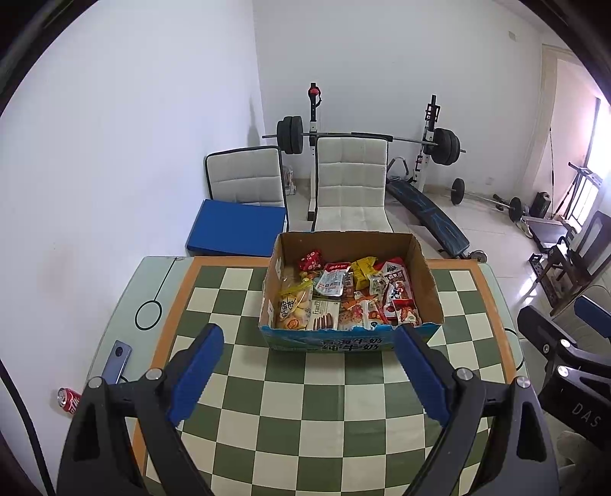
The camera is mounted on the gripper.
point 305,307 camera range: 47 cm
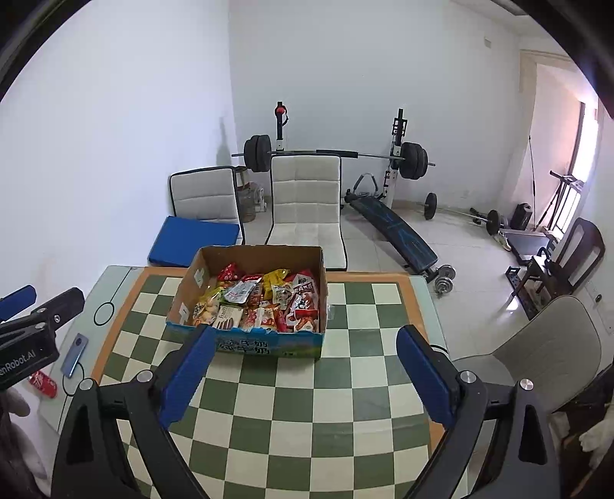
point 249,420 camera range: 38 cm
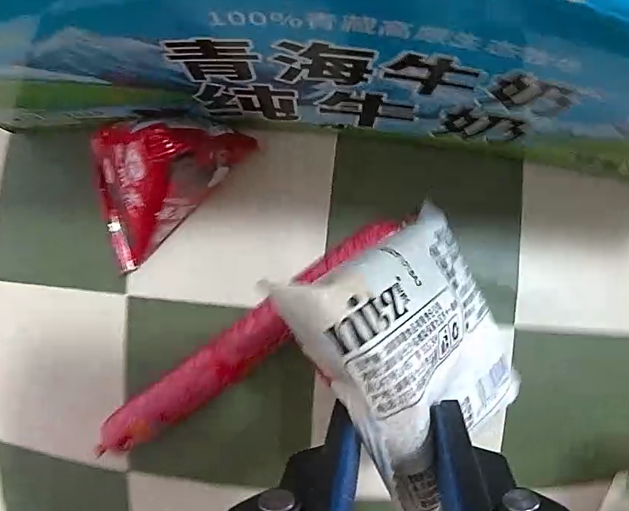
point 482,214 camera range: 18 cm
